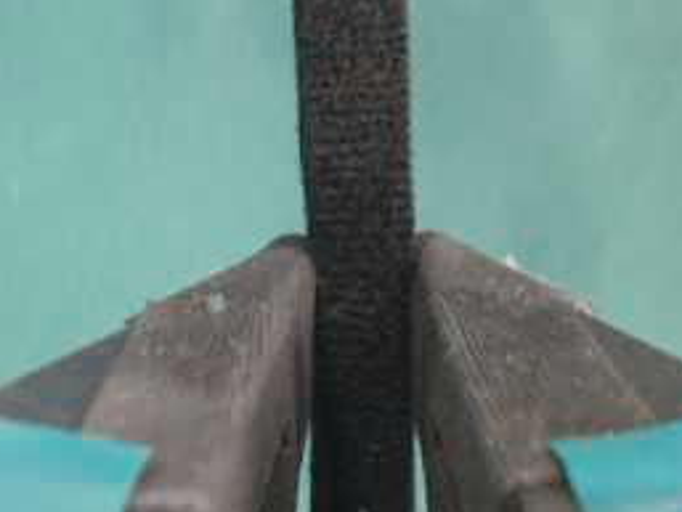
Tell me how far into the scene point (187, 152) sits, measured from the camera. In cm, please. Close to 25.6 centimetres.
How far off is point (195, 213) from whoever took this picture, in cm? The camera is 25.5 centimetres from point (195, 213).
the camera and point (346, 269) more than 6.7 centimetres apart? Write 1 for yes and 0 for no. 1
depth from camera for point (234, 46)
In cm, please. Point (234, 46) sits about 25.8 centimetres away.
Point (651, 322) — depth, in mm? I'd estimate 254 millimetres.
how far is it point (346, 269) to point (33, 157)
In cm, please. I get 11.7 centimetres.
